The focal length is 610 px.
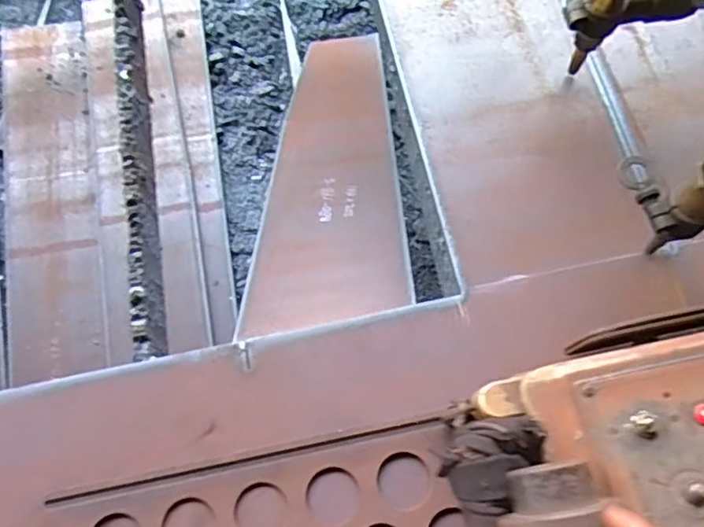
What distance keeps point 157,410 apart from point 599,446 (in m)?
0.360

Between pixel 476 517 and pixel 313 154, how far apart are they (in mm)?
726

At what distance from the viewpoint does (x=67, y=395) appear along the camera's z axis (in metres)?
0.537

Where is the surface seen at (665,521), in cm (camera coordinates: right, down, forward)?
(19.7, 16.2, 37.9)

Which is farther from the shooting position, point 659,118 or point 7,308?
point 7,308

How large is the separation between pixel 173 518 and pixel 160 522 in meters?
0.011

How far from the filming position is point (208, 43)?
1.567 m

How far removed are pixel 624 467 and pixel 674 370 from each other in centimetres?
7.5

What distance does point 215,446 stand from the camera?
1.708 ft

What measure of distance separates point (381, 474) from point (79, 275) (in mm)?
1064

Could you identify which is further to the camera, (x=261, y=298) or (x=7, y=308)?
(x=7, y=308)

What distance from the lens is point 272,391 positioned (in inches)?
21.10

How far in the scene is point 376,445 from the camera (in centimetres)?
51.1

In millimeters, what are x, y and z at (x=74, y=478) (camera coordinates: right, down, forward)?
(-235, 182, 512)

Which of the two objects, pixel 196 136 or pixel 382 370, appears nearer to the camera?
pixel 382 370

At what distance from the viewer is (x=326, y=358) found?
54.0 centimetres

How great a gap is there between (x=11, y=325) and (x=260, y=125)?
723 mm

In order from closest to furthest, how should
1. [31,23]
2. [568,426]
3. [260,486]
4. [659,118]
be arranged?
[568,426] < [260,486] < [659,118] < [31,23]

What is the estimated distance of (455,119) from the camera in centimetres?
62.7

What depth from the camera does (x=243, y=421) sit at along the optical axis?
0.529 m

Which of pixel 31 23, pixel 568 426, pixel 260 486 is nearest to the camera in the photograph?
pixel 568 426

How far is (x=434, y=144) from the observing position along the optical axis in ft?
2.029

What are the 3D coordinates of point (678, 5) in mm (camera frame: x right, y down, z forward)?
(288, -227, 534)
